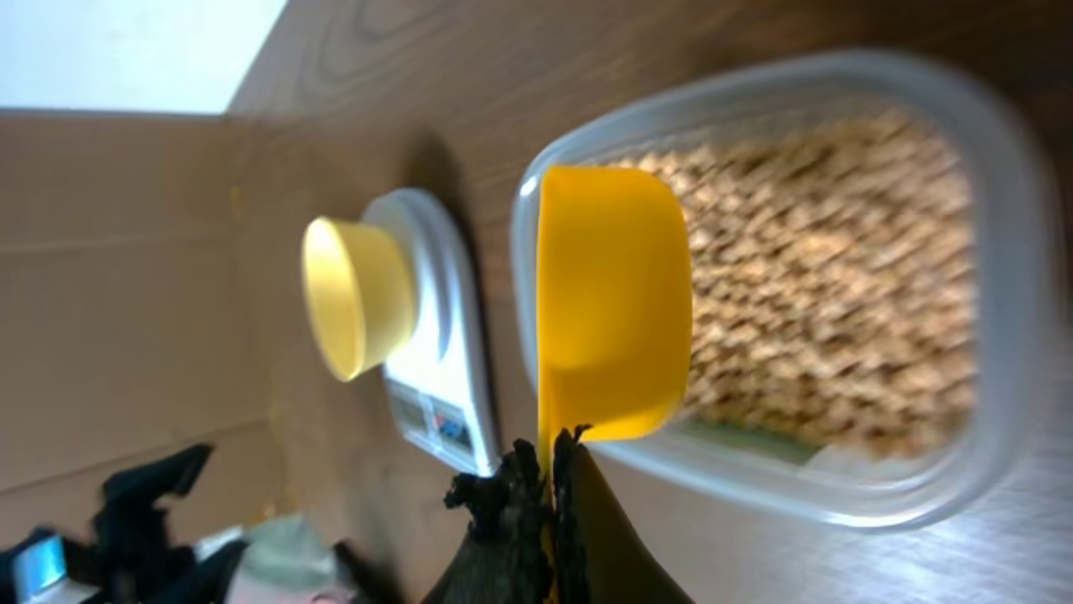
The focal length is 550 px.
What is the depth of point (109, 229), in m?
0.950
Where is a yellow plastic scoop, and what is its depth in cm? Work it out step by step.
Position in the image: (612, 250)
Edge pixels: (613, 168), (613, 438)
Span in the image = 438 - 168 = 270 px
Actual span ≈ 5.6 cm
Depth = focal length × actual span / span in the image = 550 × 5.6 / 270 = 11.4 cm
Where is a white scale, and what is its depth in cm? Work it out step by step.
Position in the image: (433, 369)
Edge pixels: (410, 188), (448, 464)
Span in the image = √((448 - 410)² + (464 - 188)²) = 279 px
Actual span ≈ 22.4 cm
Depth = focal length × actual span / span in the image = 550 × 22.4 / 279 = 44.2 cm
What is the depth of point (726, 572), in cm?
25.9
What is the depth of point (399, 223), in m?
0.390
